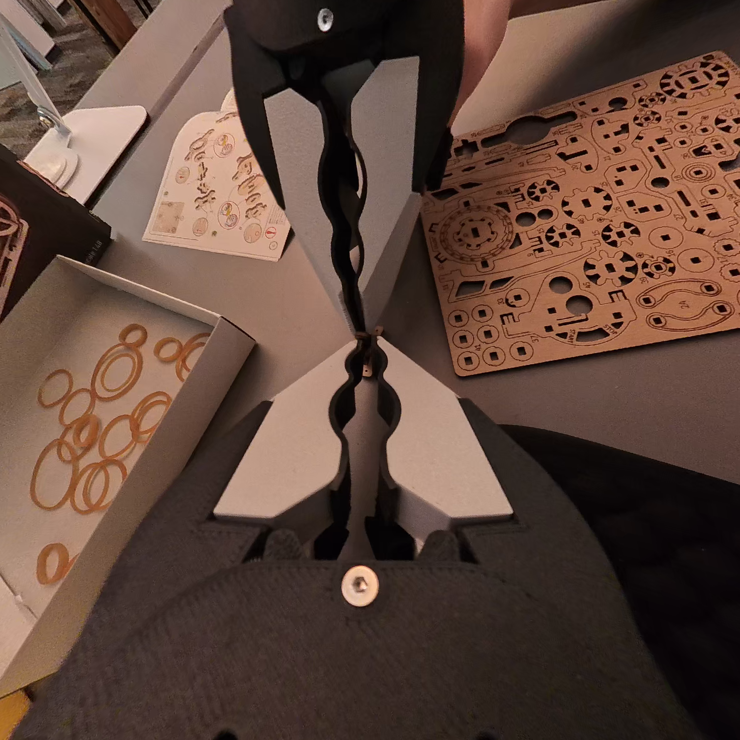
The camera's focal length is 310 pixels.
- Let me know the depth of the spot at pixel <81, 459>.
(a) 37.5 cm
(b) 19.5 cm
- b
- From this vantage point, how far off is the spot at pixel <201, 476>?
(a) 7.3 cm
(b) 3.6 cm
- a
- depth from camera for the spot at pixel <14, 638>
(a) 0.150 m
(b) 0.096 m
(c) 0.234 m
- a
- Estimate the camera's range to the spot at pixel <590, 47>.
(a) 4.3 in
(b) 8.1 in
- b
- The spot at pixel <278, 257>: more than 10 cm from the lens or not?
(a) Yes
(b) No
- a
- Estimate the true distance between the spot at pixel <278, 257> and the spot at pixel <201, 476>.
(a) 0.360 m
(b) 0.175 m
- b
